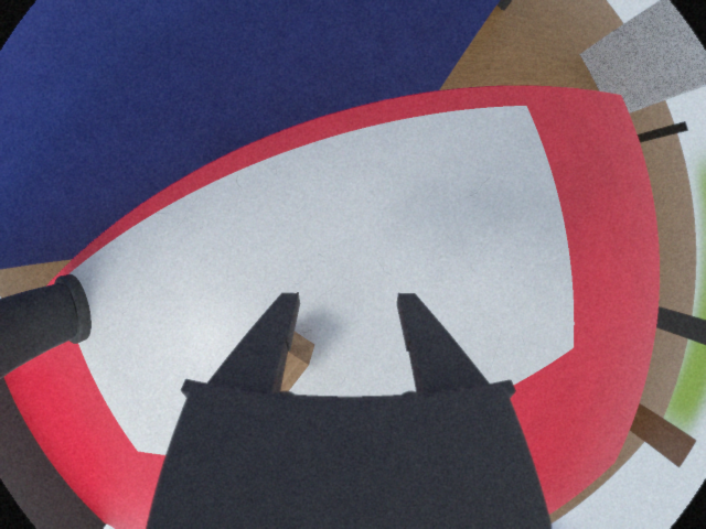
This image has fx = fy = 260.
Checking: how far is the spot at pixel (x=428, y=230) from my camera right now in millimetres? Leave out the unit. 193
What is the distance between the camera and the spot at pixel (x=560, y=330) in millimetres? Leave out the unit. 207
How far away from the viewer does the spot at pixel (x=181, y=219) sit in millimetres? Leave out the unit. 186
Give me the depth of the spot at pixel (x=359, y=25). Use millimetres. Leave out the unit. 380
Which is the closer of the two, the spot at pixel (x=205, y=93) or the spot at pixel (x=386, y=198)? spot at pixel (x=386, y=198)
What is the distance between the camera and the spot at pixel (x=175, y=114) in millimetres? Leave out the unit. 444
If you measured straight from the spot at pixel (x=175, y=114) to the spot at pixel (x=359, y=25) with a ruler, what would you get in millimetres? Leave out the unit. 471
Work out how far the spot at pixel (x=181, y=219) is from the spot at pixel (x=205, y=93). Use millimetres. Leave out the unit. 473
